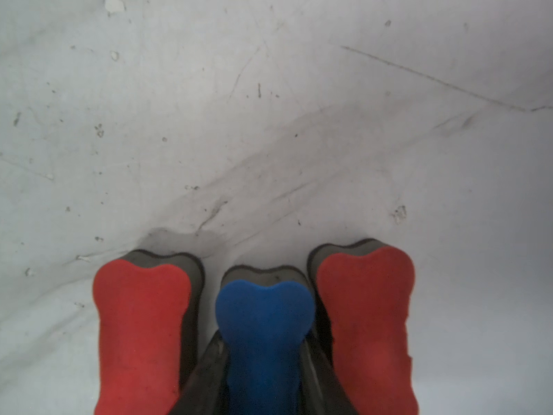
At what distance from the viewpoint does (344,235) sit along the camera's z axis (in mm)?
107

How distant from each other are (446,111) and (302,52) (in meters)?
0.067

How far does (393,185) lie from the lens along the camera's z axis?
0.347ft

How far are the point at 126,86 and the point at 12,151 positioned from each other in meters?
0.057

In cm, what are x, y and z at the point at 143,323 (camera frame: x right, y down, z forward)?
(-4.9, 3.9, 8.2)

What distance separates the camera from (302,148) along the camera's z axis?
10.2 centimetres

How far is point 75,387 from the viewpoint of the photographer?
0.347 ft

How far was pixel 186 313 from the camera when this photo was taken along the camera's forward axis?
84mm

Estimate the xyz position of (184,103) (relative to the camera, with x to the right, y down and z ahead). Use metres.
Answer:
(-0.040, -0.041, 0.097)

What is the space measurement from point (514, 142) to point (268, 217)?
0.368ft

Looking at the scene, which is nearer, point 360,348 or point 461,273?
point 360,348

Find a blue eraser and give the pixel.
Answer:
(263, 312)

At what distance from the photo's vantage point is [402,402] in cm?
8.9

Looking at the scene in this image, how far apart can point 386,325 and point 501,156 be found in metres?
0.087

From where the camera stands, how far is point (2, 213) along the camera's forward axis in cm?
9.6

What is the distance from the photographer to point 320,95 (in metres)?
0.100

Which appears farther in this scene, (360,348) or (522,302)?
(522,302)

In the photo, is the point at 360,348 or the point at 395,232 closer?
the point at 360,348
